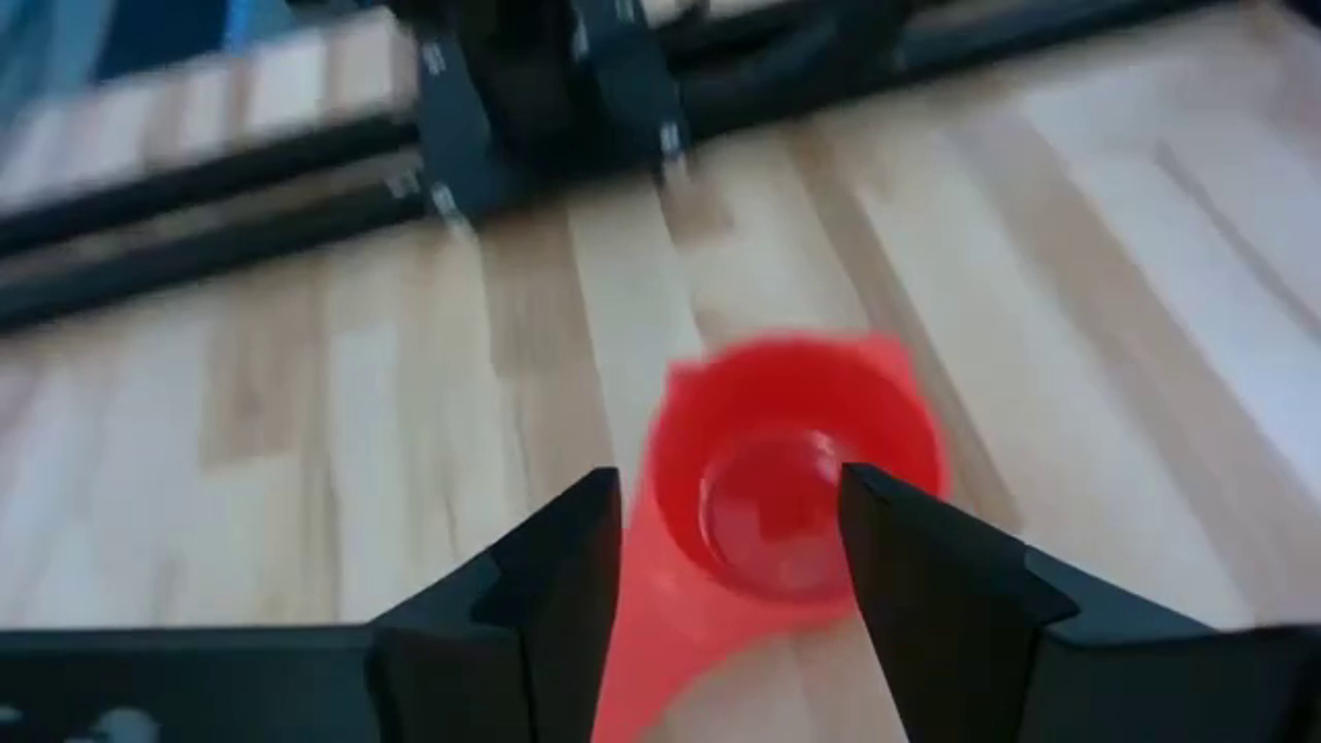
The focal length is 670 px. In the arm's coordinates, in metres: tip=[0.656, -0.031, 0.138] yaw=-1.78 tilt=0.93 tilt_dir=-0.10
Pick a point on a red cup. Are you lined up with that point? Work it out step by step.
Red cup: pixel (799, 403)
Where the gripper would land, going straight down: (751, 609)
Gap right in the image ≈ 0.021 m
Gap up in the image ≈ 0.074 m
Image right, in the arm's axes = (cos(yaw), sin(yaw)) = (cos(-1.78), sin(-1.78)) = (-0.208, -0.978)
Image up, in the arm's axes = (-sin(yaw), cos(yaw)) = (0.978, -0.208)
Move = gap right * image right + gap up * image up = 0.021 * (-0.208, -0.978) + 0.074 * (0.978, -0.208) = (0.068, -0.036) m
Target = tip + move = (0.656, -0.031) + (0.068, -0.036) = (0.724, -0.067) m
Length of the move = sqrt(0.068^2 + (-0.036)^2) = 0.077 m
Lined up (within 0.02 m)? 0.077 >= 0.02, so no
